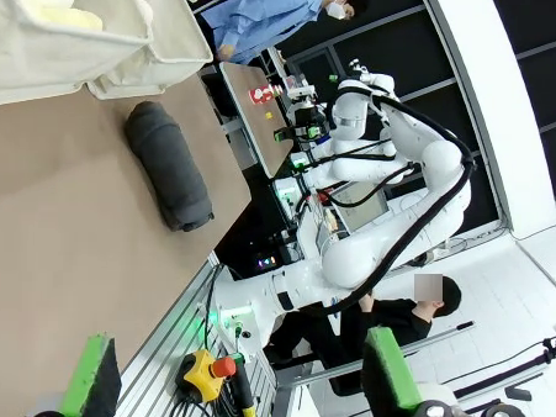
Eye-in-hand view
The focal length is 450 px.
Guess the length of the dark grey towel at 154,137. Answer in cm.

Estimated 21 centimeters.

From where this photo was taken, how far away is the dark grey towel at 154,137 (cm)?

Close to 66 centimeters.

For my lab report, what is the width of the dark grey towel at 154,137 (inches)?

3 inches or so.

